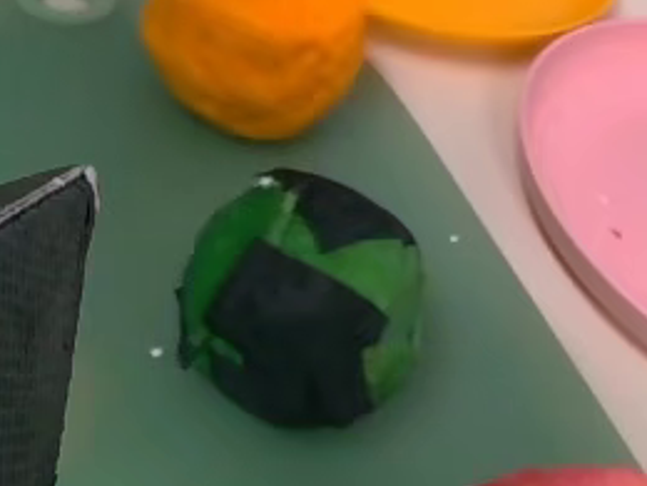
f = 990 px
Which one is farther, camera-wise: the point at (x=635, y=48) or the point at (x=573, y=205)? the point at (x=635, y=48)
Which object, the point at (x=170, y=352) or the point at (x=506, y=158), has more distance to the camera? the point at (x=506, y=158)
delta depth the point at (x=638, y=230) vs the point at (x=3, y=417) in cm? 26.2 centimeters
What's the depth to the point at (x=195, y=118) in cm? 32.0 centimeters
How far apart, point to point, are the point at (x=635, y=48) and the point at (x=170, y=352) in cm? 25.7 centimeters
